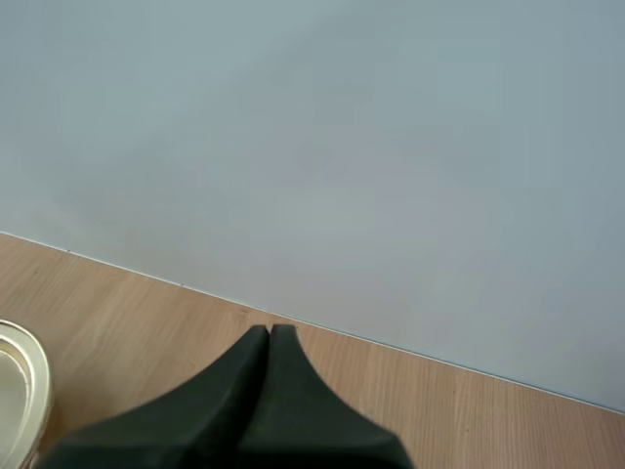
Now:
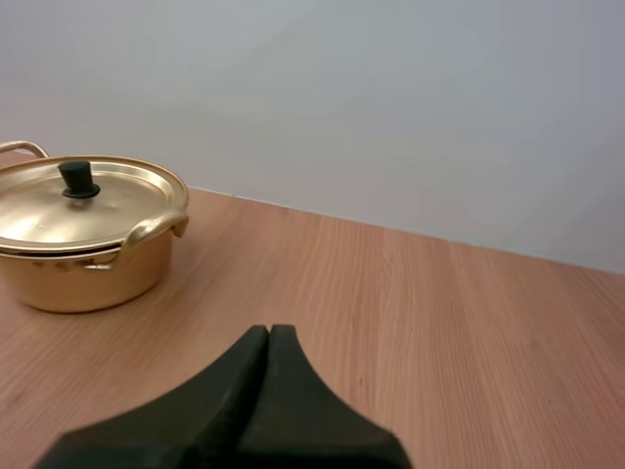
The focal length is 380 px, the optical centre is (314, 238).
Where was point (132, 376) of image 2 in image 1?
out of view
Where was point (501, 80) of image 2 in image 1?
[558, 219]
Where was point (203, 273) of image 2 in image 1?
hidden
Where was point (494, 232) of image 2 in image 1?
[521, 370]
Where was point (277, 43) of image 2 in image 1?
[183, 138]
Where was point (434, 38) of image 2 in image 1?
[438, 152]
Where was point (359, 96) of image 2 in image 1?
[320, 213]
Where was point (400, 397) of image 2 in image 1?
out of view
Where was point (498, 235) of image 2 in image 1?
[527, 375]
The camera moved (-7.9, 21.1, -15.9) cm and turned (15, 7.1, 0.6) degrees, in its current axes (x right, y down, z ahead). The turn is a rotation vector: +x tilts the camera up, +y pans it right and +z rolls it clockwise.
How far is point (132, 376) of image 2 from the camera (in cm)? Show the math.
Match in image 1: out of view, so can't triangulate
Depth: about 25.8 cm
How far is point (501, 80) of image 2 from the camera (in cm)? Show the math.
Match in image 1: (558, 219)
Lens distortion: small
With the camera's turn undone = (558, 219) rotated by (-15, -7.1, -0.6) degrees = (500, 315)
Parallax in y = 315 - 80 = 235 px
Pixels from centre = 315 - 238 = 77 px
Depth = (focal length * move down - pixels from centre * move ahead) / parallax = (380 * 21.1 - 77 * (-15.9)) / 235 = (8018 - (-1224.3)) / 235 = 9242.3 / 235 = 39.3 cm
